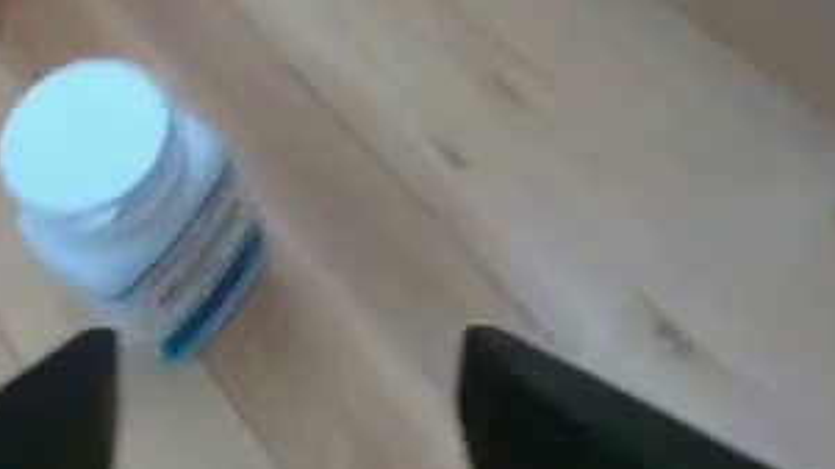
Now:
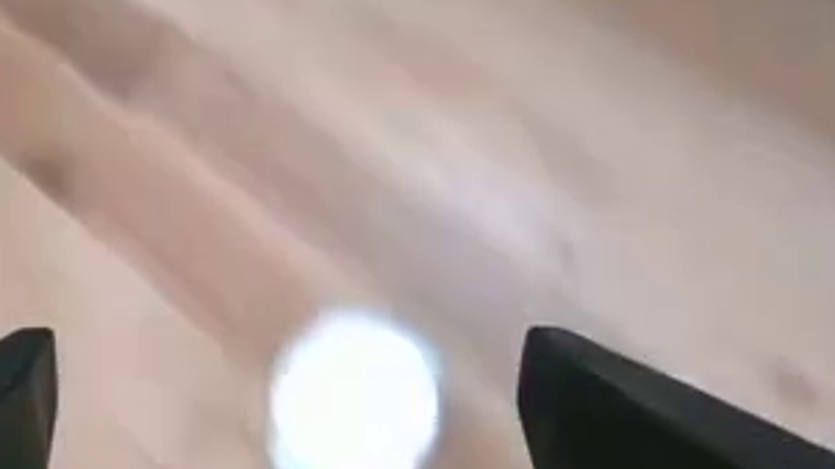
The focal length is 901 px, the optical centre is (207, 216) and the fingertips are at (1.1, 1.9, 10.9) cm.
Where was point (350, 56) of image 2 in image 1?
out of view
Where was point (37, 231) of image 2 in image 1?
out of view
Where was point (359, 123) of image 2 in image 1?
[288, 0]
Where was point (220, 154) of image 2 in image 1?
[139, 3]
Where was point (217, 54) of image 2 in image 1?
out of view
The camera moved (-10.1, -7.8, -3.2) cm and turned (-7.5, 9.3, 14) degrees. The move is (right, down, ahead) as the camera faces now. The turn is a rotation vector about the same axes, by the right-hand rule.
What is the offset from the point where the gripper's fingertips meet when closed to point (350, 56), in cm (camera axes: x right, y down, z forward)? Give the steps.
In image 1: out of view, so can't triangulate
Depth: about 33.6 cm
Right of the camera = (x - centre x) * depth / focal length = (350 - 207) * 33.6 / 901 = 5.3 cm
Down from the camera = (y - centre y) * depth / focal length = (56 - 216) * 33.6 / 901 = -6.0 cm
Offset = (right, down, depth) - fingertips = (5.3, -6.0, 33.6) - (1.1, 1.9, 10.9) = (4.2, -7.9, 22.7) cm
Between the fingers? no
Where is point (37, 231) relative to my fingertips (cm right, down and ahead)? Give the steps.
In image 1: out of view, so can't triangulate
Depth: about 33.8 cm
Right of the camera = (x - centre x) * depth / focal length = (37 - 207) * 33.8 / 901 = -6.4 cm
Down from the camera = (y - centre y) * depth / focal length = (231 - 216) * 33.8 / 901 = 0.6 cm
Offset = (right, down, depth) - fingertips = (-6.4, 0.6, 33.8) - (1.1, 1.9, 10.9) = (-7.5, -1.3, 22.9) cm
Between the fingers? no
